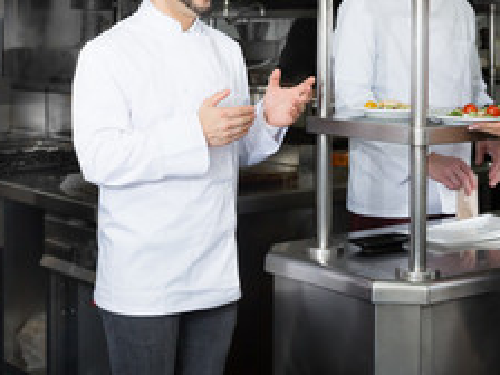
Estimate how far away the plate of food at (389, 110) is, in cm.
279.1
